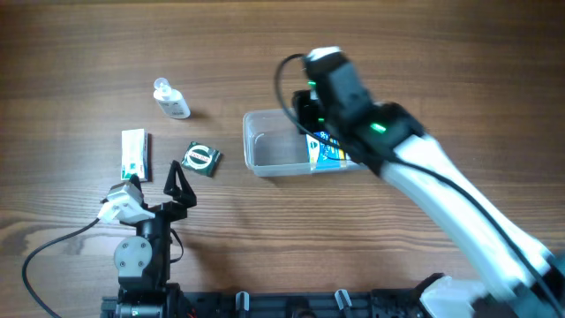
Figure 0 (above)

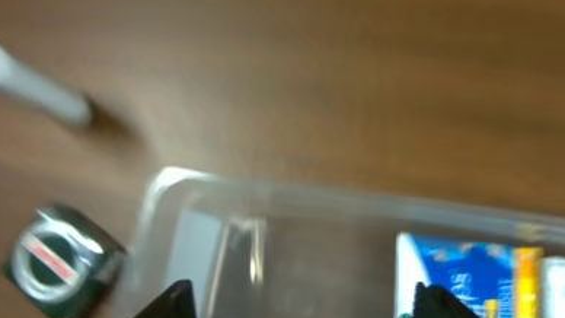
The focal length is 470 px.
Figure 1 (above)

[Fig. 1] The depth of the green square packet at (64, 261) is 33.8 centimetres.
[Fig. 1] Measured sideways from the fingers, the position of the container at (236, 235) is 6.0 centimetres left.
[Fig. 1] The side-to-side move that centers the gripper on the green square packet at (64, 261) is 18.3 centimetres left.
